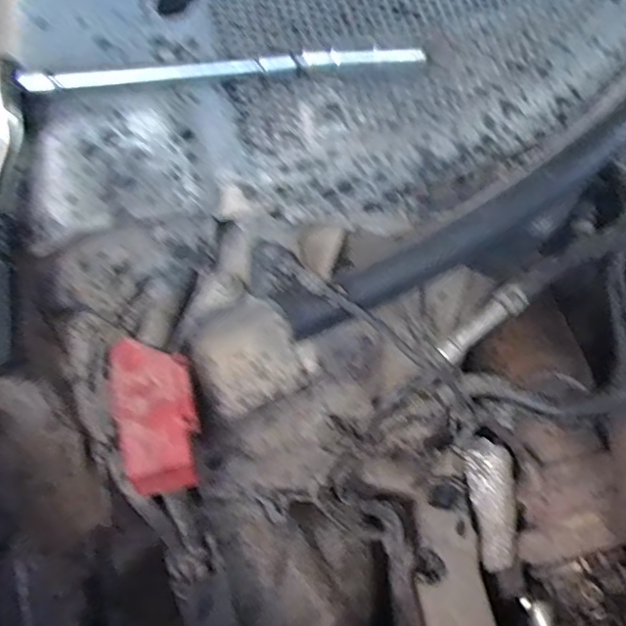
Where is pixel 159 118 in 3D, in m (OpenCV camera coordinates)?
(-0.092, -0.116, 0.343)

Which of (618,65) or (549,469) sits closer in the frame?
(618,65)

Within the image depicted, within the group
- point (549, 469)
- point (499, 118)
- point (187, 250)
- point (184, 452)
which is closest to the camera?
point (184, 452)

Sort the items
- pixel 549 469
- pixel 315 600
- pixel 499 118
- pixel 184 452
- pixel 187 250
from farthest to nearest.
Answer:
pixel 549 469
pixel 315 600
pixel 499 118
pixel 187 250
pixel 184 452

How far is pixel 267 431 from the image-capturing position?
14.07 inches

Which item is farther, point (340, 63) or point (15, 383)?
point (340, 63)

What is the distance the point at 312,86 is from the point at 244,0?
3.35 inches

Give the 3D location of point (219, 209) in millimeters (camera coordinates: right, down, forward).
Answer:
(-54, -60, 332)

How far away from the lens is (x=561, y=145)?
37.3 cm

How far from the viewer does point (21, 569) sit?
0.923ft

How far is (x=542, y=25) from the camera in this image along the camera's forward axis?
394mm

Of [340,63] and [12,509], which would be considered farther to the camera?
[340,63]

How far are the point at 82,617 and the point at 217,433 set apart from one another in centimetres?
12.8

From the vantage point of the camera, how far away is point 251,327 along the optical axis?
1.104 feet

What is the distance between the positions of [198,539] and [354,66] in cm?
30.5

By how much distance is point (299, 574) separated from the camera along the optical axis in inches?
16.55

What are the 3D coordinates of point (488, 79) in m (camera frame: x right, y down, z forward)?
(0.111, -0.148, 0.376)

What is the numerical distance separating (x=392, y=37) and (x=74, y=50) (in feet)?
0.672

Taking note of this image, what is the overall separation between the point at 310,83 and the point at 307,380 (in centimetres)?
18.5

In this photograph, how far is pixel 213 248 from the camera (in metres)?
0.334

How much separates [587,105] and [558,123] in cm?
2.6

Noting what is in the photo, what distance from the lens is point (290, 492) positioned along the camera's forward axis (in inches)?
16.25

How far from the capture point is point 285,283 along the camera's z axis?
292 millimetres
